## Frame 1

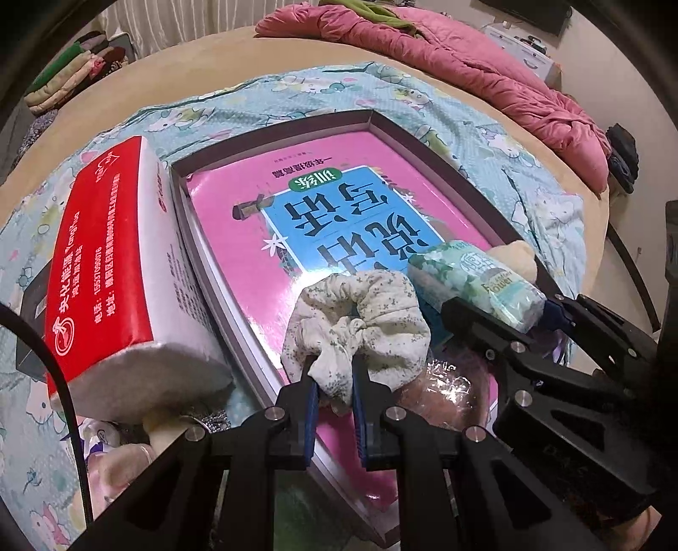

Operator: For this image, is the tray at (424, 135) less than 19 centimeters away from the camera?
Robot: nope
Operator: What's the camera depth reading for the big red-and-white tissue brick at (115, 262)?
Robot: It's 7.4 centimeters away.
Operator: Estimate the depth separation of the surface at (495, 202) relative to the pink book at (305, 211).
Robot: 4.1 centimeters more distance.
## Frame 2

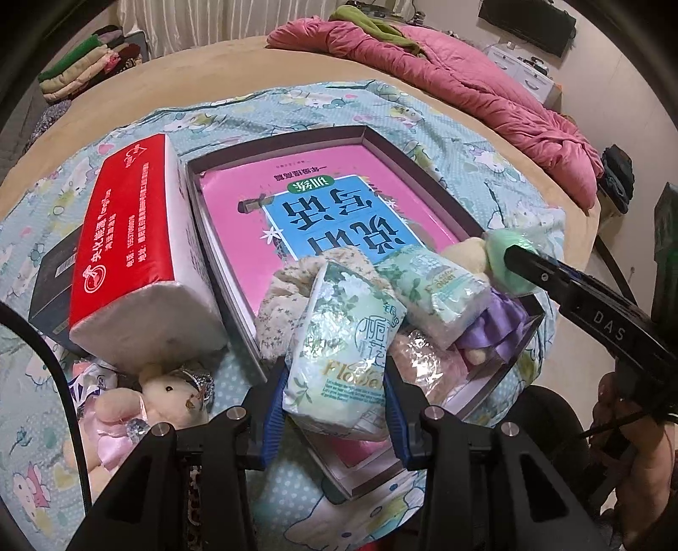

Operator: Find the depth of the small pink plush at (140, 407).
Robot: Somewhere near 10.1 centimeters.
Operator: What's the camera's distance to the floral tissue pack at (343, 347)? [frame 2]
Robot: About 10.3 centimeters.
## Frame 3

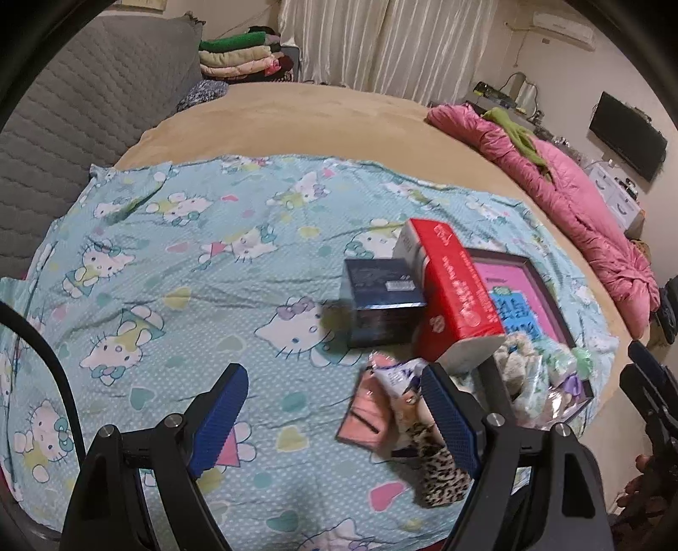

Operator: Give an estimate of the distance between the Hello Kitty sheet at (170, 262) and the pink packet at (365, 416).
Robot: The distance is about 30.3 centimeters.
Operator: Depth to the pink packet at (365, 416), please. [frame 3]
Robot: 22.3 centimeters or so.
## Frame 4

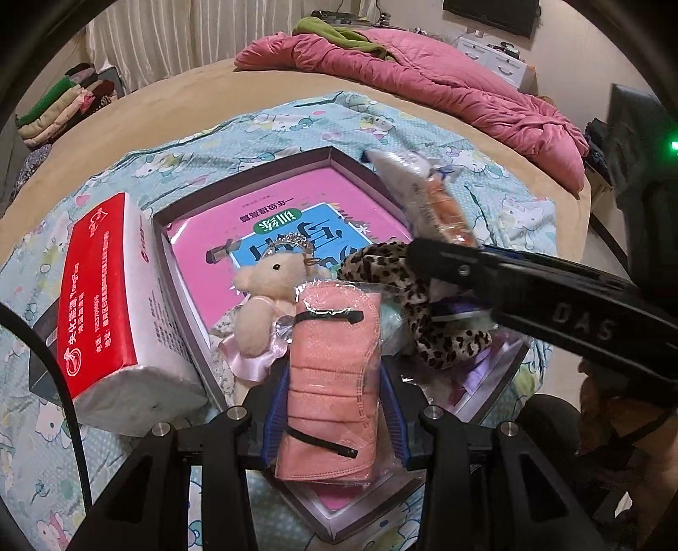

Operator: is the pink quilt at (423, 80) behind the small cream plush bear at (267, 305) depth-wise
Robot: yep
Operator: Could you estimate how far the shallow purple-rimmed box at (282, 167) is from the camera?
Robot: The shallow purple-rimmed box at (282, 167) sits about 26.6 centimeters away.
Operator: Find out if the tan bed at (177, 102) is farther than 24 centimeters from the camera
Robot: yep
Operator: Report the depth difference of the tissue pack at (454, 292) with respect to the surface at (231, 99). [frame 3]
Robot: That's about -60.4 centimeters.
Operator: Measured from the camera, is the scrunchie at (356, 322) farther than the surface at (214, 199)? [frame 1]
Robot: nope
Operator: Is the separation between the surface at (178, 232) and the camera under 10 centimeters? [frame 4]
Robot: nope
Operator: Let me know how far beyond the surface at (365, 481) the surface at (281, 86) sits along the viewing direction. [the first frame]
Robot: About 20.2 centimeters.
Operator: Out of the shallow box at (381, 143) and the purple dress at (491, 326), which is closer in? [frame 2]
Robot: The purple dress sits closer.
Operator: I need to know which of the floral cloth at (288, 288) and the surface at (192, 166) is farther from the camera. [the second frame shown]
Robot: I think the surface at (192, 166).
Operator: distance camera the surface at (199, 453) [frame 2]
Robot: 6.1 centimeters from the camera.
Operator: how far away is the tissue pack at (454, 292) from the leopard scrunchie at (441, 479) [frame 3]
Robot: My estimate is 17.8 centimeters.
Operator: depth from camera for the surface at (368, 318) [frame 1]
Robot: The depth is 12.4 centimeters.
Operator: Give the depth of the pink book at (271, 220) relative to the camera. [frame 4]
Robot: About 24.0 centimeters.
